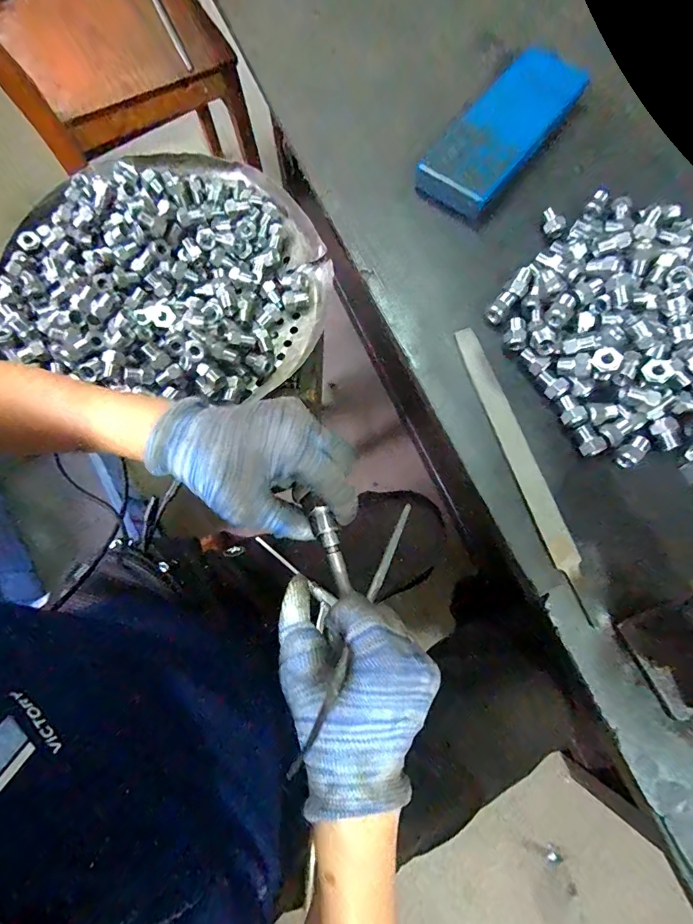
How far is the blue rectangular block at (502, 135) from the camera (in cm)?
50.2
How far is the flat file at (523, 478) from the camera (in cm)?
40.5
